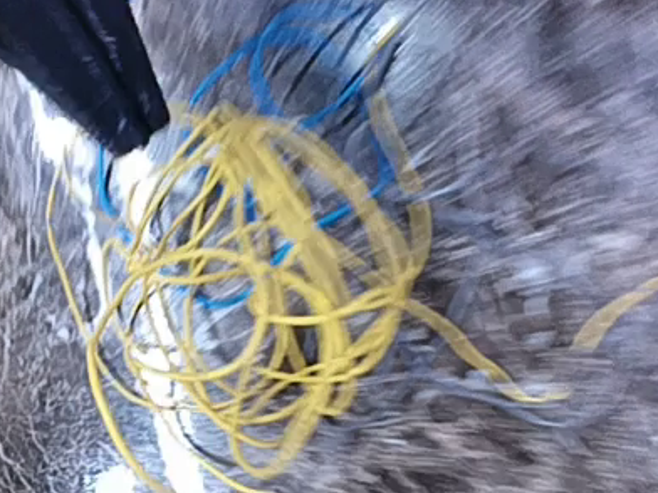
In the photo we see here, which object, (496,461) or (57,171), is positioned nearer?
(496,461)

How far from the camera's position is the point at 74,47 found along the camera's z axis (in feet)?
0.274

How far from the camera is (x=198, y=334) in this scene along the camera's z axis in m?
0.187

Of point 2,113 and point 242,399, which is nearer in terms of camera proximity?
point 242,399

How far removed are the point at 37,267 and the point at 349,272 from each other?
0.382 ft

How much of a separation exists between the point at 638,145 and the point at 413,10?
92 millimetres

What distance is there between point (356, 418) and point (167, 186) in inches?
4.01

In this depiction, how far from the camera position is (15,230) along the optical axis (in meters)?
0.200

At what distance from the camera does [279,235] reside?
18.8 centimetres

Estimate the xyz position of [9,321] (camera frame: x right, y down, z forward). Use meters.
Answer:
(-0.122, 0.027, 0.196)

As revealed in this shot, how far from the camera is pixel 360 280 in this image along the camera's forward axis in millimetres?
184

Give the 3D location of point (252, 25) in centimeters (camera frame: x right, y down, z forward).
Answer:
(-2.7, -8.1, 20.0)

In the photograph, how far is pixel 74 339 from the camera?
19.2cm

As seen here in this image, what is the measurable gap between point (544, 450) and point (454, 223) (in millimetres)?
80

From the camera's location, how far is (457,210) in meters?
0.184

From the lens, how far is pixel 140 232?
7.65 inches

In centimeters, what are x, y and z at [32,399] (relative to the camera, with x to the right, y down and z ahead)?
(-11.1, 5.7, 19.1)

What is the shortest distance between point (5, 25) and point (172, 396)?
0.460 ft

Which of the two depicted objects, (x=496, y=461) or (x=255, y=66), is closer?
(x=496, y=461)

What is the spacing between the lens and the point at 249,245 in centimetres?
18.9

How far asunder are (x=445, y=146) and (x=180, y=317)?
0.106 m
